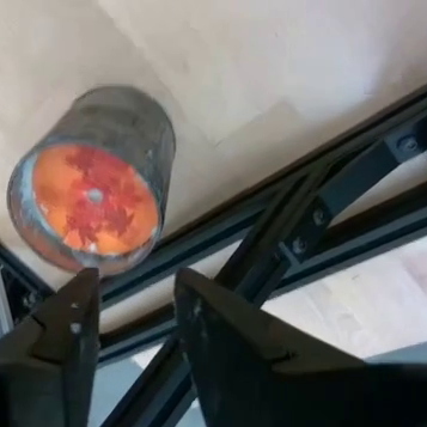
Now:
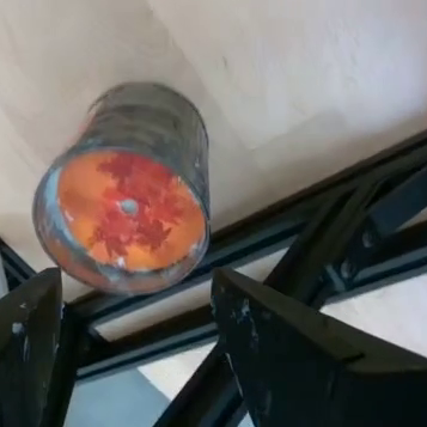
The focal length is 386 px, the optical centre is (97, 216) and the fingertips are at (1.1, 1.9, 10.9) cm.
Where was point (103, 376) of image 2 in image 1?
[100, 366]
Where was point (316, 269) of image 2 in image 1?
[269, 250]
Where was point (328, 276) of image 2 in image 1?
[282, 253]
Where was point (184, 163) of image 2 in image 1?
[136, 155]
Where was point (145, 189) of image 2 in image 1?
[107, 179]
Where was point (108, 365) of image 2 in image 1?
[103, 357]
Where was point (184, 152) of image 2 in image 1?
[138, 145]
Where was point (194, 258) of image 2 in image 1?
[153, 239]
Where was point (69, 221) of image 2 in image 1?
[45, 212]
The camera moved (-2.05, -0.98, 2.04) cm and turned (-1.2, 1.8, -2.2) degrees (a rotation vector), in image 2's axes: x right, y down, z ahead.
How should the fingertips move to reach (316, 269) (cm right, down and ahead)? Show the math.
In image 1: (269, 250)
Lens distortion: small
Corrected for the turn = (269, 250) rotated by (1.2, -1.8, 2.2) degrees = (253, 248)
Shift in x = 253 - 316 = -63 px
Pixels from centre = 253 - 97 = 156 px
Depth = (focal length * move right - pixels from centre * move ahead) / shift = (386 * (-2.05) - 156 * 2.04) / (-63) = (-791.3 - 318.24) / (-63) = -1109.54 / (-63) = 17.6 cm
Right of the camera = (x - centre x) * depth / focal length = (316 - 97) * 17.6 / 386 = 10.0 cm
Down from the camera = (y - centre y) * depth / focal length = (269 - 216) * 17.6 / 386 = 2.4 cm
Offset = (right, down, depth) - fingertips = (10.0, 2.4, 17.6) - (1.1, 1.9, 10.9) = (8.9, 0.5, 6.7) cm
If I closed now, would that point be between the fingertips? no
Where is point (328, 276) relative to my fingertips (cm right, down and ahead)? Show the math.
In image 1: (282, 253)
Lens distortion: small
Corrected for the turn = (282, 253) rotated by (1.2, -1.8, 2.2) degrees = (266, 251)
Shift in x = 266 - 328 = -62 px
Pixels from centre = 266 - 97 = 169 px
Depth = (focal length * move right - pixels from centre * move ahead) / shift = (386 * (-2.05) - 169 * 2.04) / (-62) = (-791.3 - 344.76) / (-62) = -1136.06 / (-62) = 18.3 cm
Right of the camera = (x - centre x) * depth / focal length = (328 - 97) * 18.3 / 386 = 11.0 cm
Down from the camera = (y - centre y) * depth / focal length = (276 - 216) * 18.3 / 386 = 2.8 cm
Offset = (right, down, depth) - fingertips = (11.0, 2.8, 18.3) - (1.1, 1.9, 10.9) = (9.9, 0.9, 7.4) cm
If I closed now, would that point be between the fingertips? no
